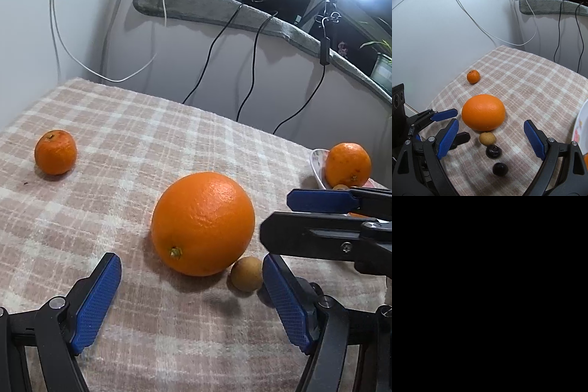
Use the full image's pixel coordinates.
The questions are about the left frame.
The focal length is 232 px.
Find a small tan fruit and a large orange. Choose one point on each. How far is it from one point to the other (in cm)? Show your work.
Small tan fruit: pixel (247, 274), depth ≈ 14.3 cm
Large orange: pixel (203, 223), depth ≈ 11.9 cm
Gap across the image ≈ 4.8 cm
Depth gap = 14.3 − 11.9 = 2.4 cm
Distance = √(gap across the image² + depth gap²) = √(4.8² + 2.4²) = 5.4 cm
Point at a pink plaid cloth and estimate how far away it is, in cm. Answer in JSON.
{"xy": [9, 245], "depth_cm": 11.6}
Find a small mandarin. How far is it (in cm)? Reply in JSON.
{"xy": [55, 151], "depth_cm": 15.9}
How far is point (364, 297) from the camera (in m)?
0.175
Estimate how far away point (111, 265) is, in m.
0.104
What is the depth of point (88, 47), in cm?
33.9
